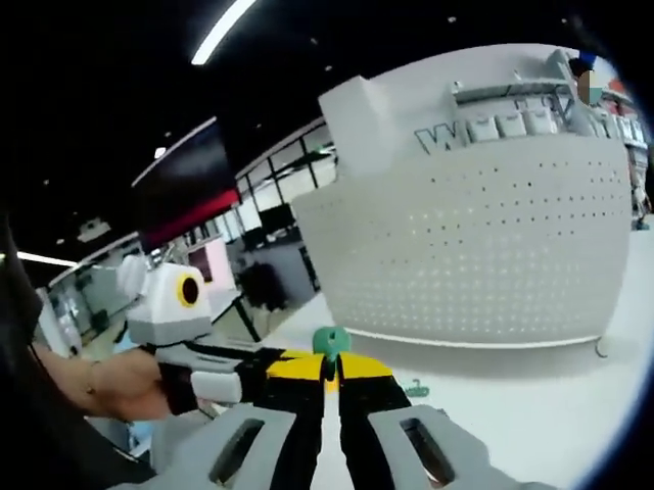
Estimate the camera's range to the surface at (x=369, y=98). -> Looks like 2.17 metres.
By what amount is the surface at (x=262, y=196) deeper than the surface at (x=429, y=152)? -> The surface at (x=262, y=196) is 2.73 metres farther back.
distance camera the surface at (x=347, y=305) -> Around 0.52 metres.
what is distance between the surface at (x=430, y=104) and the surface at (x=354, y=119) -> roughly 1.01 metres
